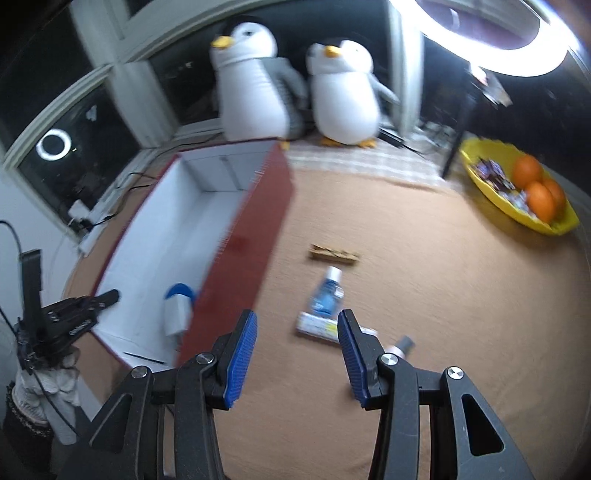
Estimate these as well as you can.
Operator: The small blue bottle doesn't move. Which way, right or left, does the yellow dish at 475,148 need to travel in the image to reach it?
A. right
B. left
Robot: B
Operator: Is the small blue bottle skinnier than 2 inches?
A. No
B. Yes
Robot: B
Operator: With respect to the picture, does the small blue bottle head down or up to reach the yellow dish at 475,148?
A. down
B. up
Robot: B
